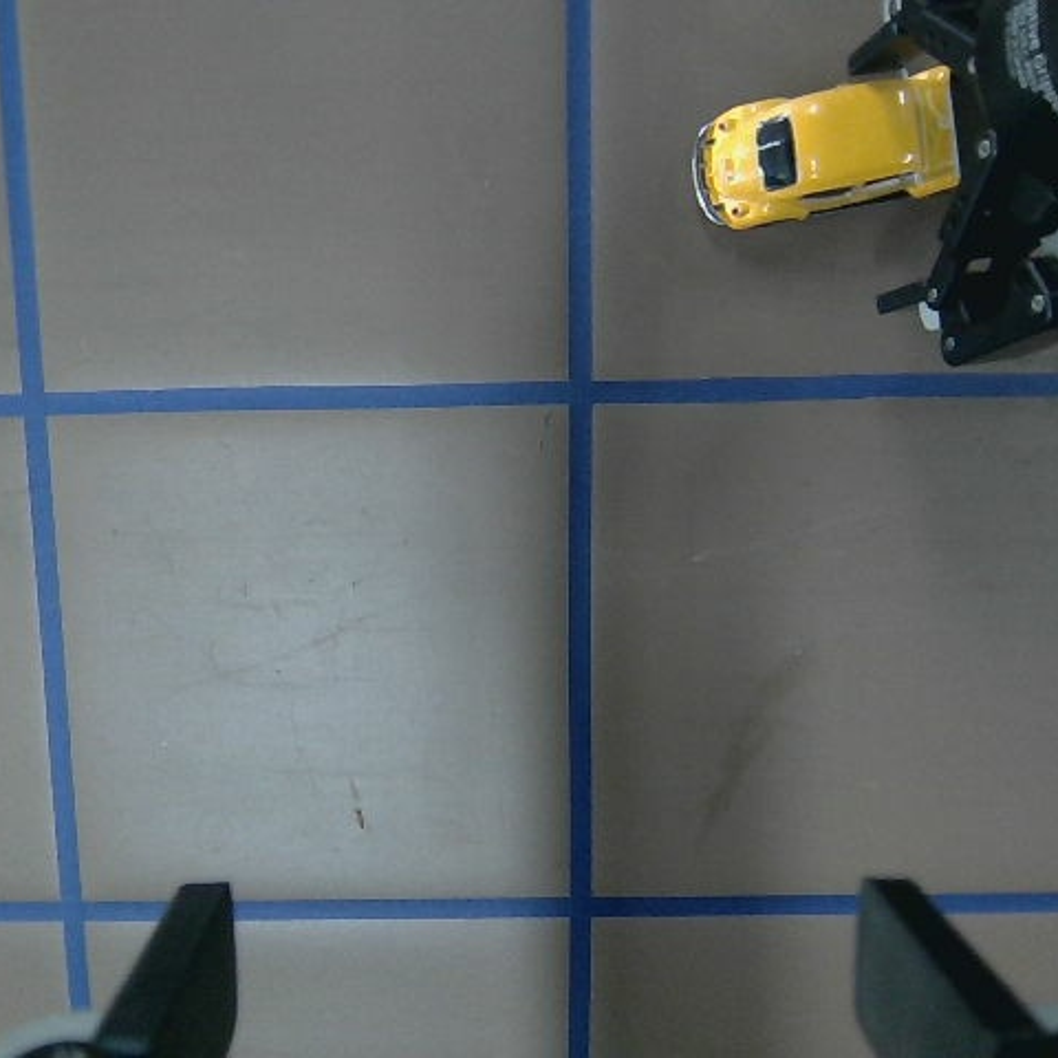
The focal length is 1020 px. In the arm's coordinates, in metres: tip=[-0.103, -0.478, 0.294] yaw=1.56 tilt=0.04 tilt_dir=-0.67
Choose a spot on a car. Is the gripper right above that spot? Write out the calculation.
Car: pixel (851, 144)
Spot straight below the gripper: (515, 570)
Offset right in the image ≈ 0.129 m
Offset up in the image ≈ 0.173 m
Image right, in the arm's axes = (cos(yaw), sin(yaw)) = (cos(1.56), sin(1.56)) = (0.011, 1.000)
Image up, in the arm's axes = (-sin(yaw), cos(yaw)) = (-1.000, 0.011)
Move = offset right × image right + offset up × image up = 0.129 × (0.011, 1.000) + 0.173 × (-1.000, 0.011) = (-0.172, 0.131) m
Target = tip + move = (-0.103, -0.478) + (-0.172, 0.131) = (-0.275, -0.347) m
Length of the move = √((-0.172)² + 0.131²) = 0.216 m
Lined up (within 0.02 m)? 0.216 ≥ 0.02, so no
